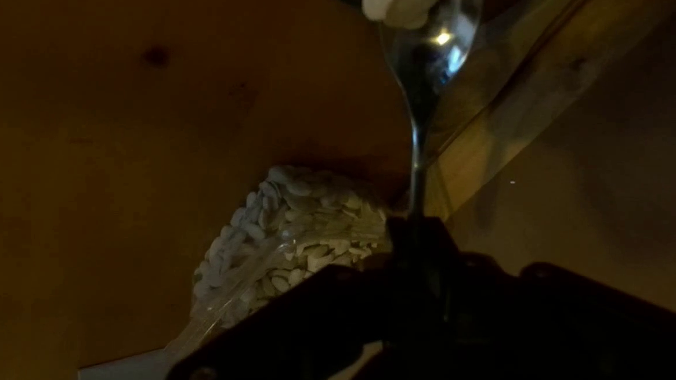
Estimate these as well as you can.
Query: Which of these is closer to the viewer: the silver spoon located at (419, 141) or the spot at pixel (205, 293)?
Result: The silver spoon located at (419, 141)
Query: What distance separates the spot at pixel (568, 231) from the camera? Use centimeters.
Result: Approximately 23.3 centimeters
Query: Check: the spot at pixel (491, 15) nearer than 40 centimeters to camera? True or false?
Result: True
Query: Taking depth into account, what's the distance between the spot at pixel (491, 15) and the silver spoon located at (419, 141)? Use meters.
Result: Approximately 0.119 meters
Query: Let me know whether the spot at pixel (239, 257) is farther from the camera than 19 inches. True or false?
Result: False
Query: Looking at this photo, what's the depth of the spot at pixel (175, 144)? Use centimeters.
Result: Approximately 22.9 centimeters
